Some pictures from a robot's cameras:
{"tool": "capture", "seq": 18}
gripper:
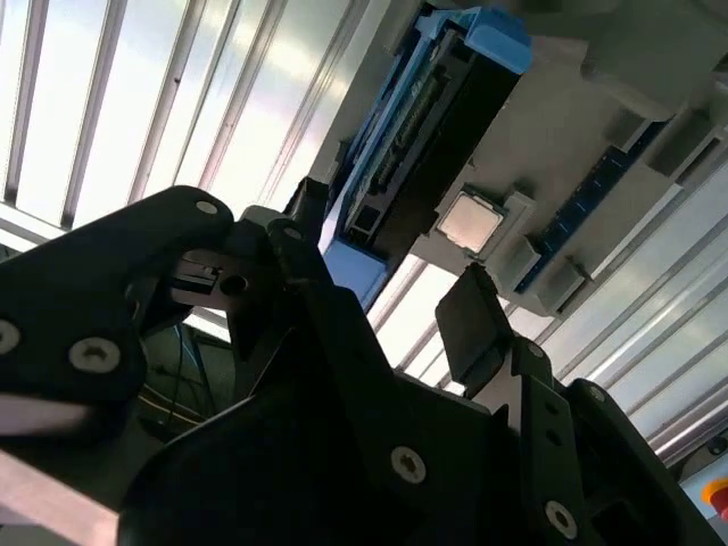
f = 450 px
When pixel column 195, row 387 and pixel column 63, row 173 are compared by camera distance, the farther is pixel column 195, row 387.
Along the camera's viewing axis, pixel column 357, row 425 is 6.5 cm out.
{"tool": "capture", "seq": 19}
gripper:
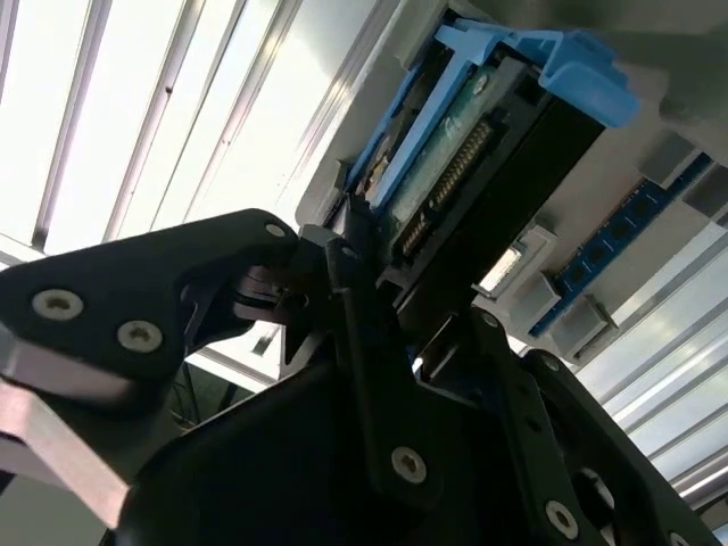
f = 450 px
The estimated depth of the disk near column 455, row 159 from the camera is 11.2 cm.
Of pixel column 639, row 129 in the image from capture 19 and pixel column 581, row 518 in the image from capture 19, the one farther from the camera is pixel column 639, row 129 in the image from capture 19.
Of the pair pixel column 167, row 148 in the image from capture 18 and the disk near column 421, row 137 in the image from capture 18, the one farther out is pixel column 167, row 148 in the image from capture 18.
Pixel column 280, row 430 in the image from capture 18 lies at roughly 6.9 cm from the camera.
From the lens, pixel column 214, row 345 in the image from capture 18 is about 142.0 cm away.
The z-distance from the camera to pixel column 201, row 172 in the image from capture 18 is 30.4 cm.
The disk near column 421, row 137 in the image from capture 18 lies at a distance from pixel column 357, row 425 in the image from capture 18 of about 9.2 cm.
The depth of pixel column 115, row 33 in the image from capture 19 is 22.7 cm.
